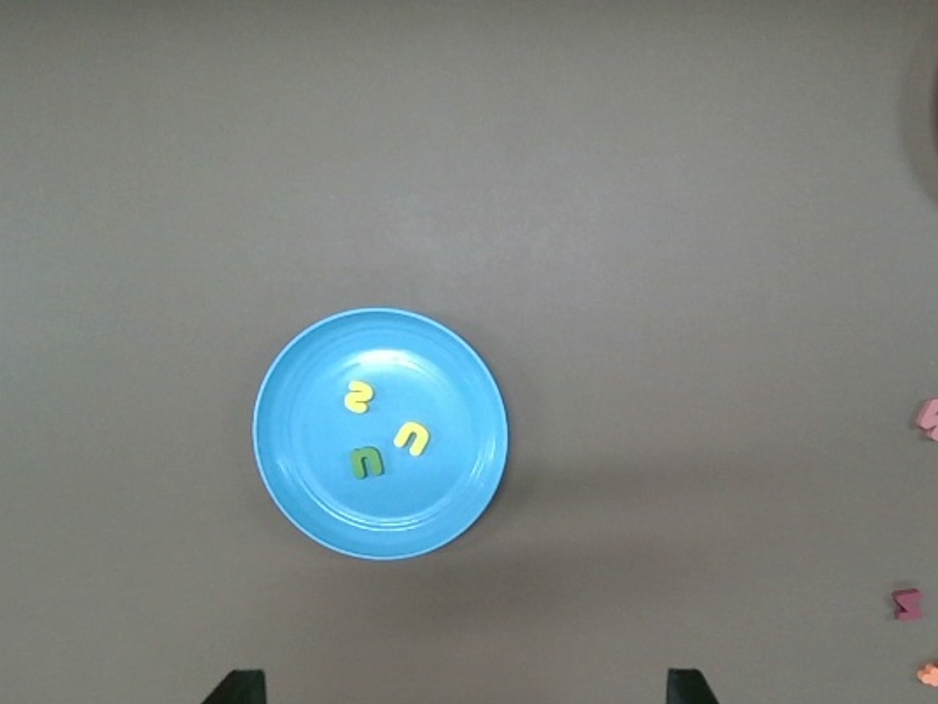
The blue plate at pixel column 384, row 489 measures 0.196 m across.
